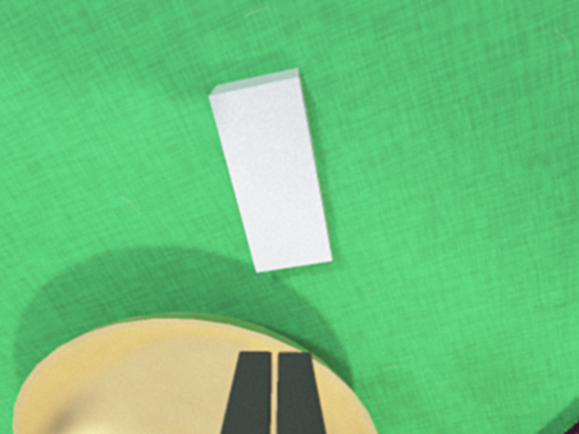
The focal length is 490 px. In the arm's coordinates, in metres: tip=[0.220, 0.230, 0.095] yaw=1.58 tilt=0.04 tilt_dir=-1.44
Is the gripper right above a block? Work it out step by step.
Block: pixel (273, 168)
Where the gripper would land: (287, 190)
Offset right in the picture ~ -0.006 m
Offset up in the picture ~ 0.009 m
Picture right, in the arm's axes = (cos(yaw), sin(yaw)) = (cos(1.58), sin(1.58)) = (-0.009, 1.000)
Picture up, in the arm's axes = (-sin(yaw), cos(yaw)) = (-1.000, -0.009)
Move = offset right * picture right + offset up * picture up = -0.006 * (-0.009, 1.000) + 0.009 * (-1.000, -0.009) = (-0.009, -0.006) m
New position = tip + move = (0.220, 0.230) + (-0.009, -0.006) = (0.211, 0.224) m
Length of the move = sqrt((-0.009)**2 + (-0.006)**2) = 0.011 m
Lined up (within 0.02 m)? 0.011 < 0.02, so yes
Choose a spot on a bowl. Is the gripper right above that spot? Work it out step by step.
Bowl: pixel (160, 420)
Where the gripper would land: (287, 190)
Offset right in the picture ~ -0.073 m
Offset up in the picture ~ -0.159 m
Picture right, in the arm's axes = (cos(yaw), sin(yaw)) = (cos(1.58), sin(1.58)) = (-0.009, 1.000)
Picture up, in the arm's axes = (-sin(yaw), cos(yaw)) = (-1.000, -0.009)
Move = offset right * picture right + offset up * picture up = -0.073 * (-0.009, 1.000) + (-0.159) * (-1.000, -0.009) = (0.160, -0.072) m
New position = tip + move = (0.220, 0.230) + (0.160, -0.072) = (0.380, 0.158) m
Length of the move = sqrt(0.160**2 + (-0.072)**2) = 0.175 m
Lined up (within 0.02 m)? 0.175 >= 0.02, so no
